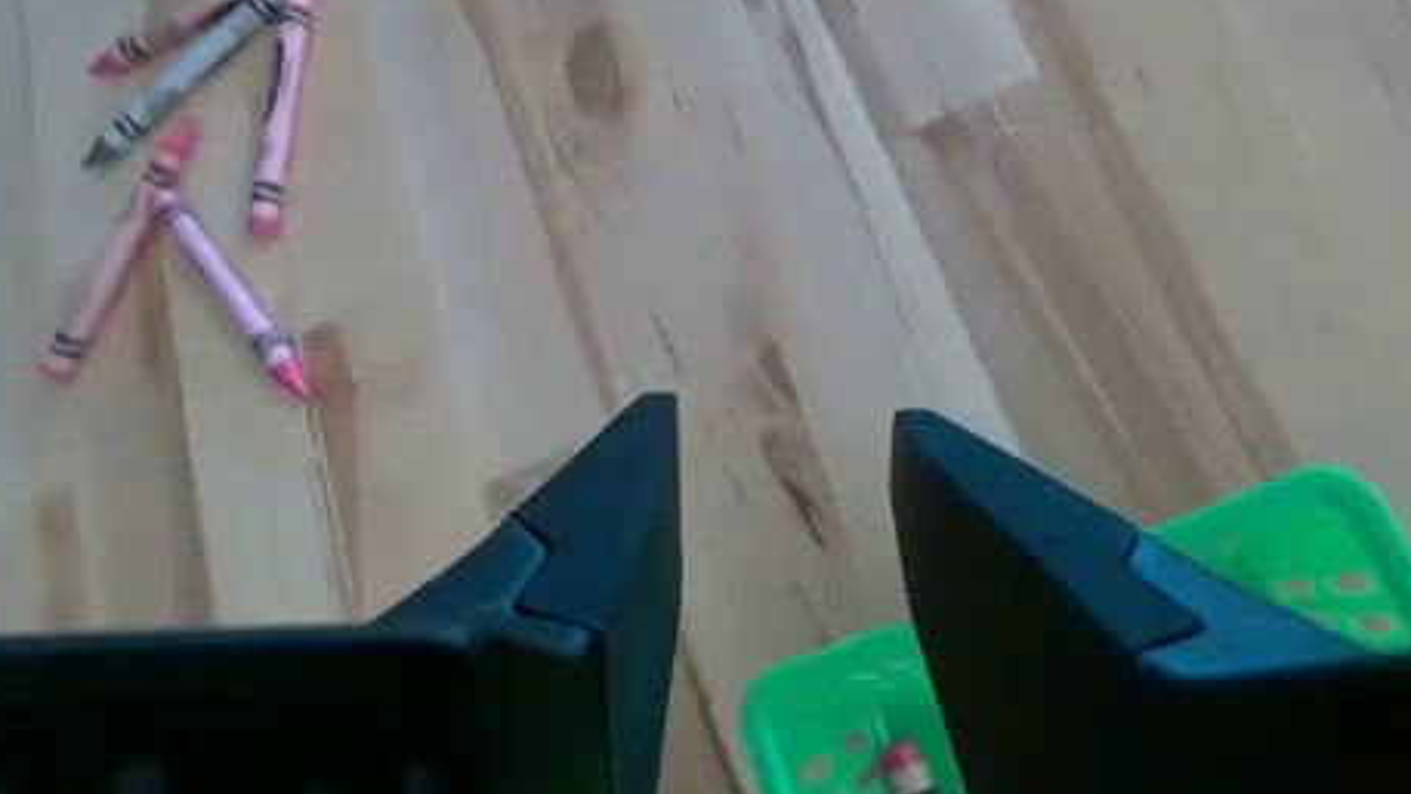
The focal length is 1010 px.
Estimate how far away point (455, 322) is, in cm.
28.3
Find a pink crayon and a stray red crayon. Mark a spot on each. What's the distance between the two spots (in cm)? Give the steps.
Pink crayon: at (97, 291), depth ≈ 31.8 cm
Stray red crayon: at (270, 344), depth ≈ 29.5 cm
Gap in the image plane ≈ 6.8 cm
Depth gap = 31.8 − 29.5 = 2.3 cm
Straight-line distance = √(gap in the image plane² + depth gap²) = √(6.8² + 2.3²) = 7.2 cm
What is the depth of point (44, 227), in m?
0.34
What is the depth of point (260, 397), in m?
0.29
